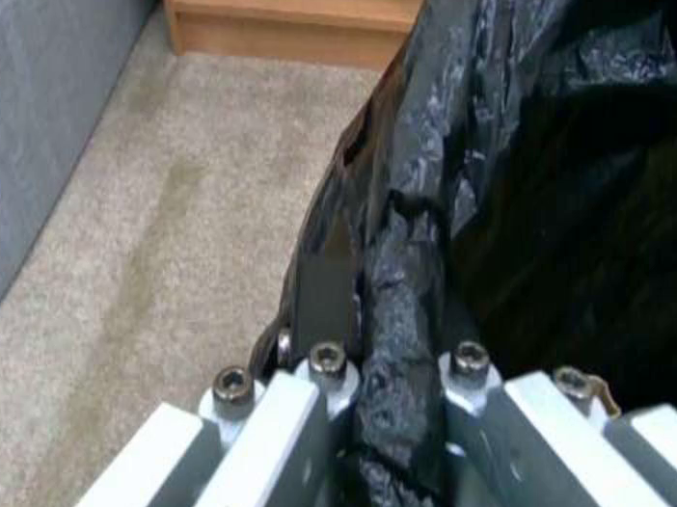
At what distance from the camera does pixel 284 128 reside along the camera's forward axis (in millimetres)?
649

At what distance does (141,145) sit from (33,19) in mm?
163

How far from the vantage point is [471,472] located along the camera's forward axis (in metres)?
0.10

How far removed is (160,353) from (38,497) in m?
0.13

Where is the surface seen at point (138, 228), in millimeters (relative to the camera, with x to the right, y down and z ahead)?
(-234, -22, 543)

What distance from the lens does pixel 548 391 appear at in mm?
84

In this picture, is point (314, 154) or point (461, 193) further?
point (314, 154)

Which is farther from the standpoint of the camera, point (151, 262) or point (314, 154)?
point (314, 154)

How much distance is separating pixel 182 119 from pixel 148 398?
0.34 meters

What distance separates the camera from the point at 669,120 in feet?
0.59

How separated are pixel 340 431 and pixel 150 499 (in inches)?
1.49

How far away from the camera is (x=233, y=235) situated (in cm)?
54.1

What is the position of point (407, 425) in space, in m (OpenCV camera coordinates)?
(0.013, 0.024, 0.090)

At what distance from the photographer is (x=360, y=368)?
4.00 inches

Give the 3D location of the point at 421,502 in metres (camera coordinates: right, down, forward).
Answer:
(0.015, 0.033, 0.084)

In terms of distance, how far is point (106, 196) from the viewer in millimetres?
571

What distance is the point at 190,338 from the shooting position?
46.7cm

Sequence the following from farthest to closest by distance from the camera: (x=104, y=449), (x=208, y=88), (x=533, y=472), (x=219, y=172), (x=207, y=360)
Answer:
(x=208, y=88), (x=219, y=172), (x=207, y=360), (x=104, y=449), (x=533, y=472)

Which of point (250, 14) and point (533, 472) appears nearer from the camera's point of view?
point (533, 472)

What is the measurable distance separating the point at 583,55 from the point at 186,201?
1.589 ft

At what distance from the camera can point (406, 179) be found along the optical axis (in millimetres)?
116

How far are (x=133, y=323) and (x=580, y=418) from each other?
0.47 m

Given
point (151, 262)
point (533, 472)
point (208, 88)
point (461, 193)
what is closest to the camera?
point (533, 472)
